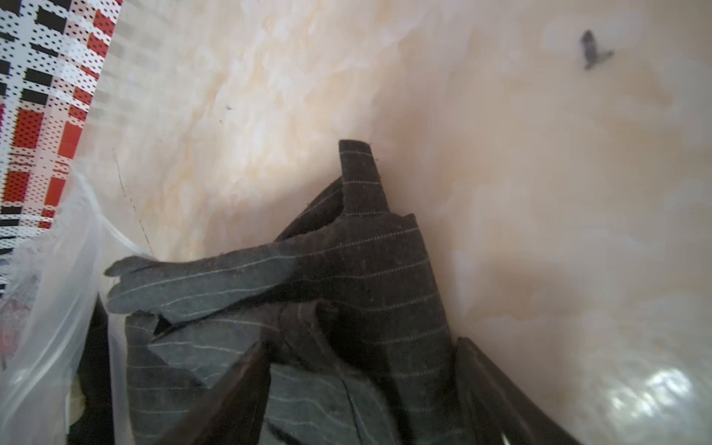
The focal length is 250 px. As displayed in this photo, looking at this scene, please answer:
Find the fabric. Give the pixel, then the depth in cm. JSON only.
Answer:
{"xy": [366, 269], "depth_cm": 9.0}

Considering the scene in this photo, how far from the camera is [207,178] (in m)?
0.208

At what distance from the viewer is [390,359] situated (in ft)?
0.280

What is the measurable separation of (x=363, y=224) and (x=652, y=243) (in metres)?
0.094

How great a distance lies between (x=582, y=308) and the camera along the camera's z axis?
0.089 m

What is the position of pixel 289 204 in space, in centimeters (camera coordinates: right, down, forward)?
(-4.4, -0.9, 16.0)

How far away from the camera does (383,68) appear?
13.1 centimetres

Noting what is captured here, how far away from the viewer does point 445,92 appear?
0.376ft

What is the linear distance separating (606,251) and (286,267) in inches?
4.64

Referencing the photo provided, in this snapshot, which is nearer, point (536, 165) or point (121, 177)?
point (536, 165)

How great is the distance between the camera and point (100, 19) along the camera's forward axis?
1.066 feet

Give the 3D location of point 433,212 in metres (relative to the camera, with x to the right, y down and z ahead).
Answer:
(0.035, -0.003, 0.116)

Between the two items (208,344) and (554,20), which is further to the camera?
(208,344)

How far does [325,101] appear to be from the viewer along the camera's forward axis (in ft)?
0.489

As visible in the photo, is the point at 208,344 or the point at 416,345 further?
the point at 208,344

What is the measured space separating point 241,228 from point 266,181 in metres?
0.040

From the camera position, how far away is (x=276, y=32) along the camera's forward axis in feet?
0.566

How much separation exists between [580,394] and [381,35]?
0.169m
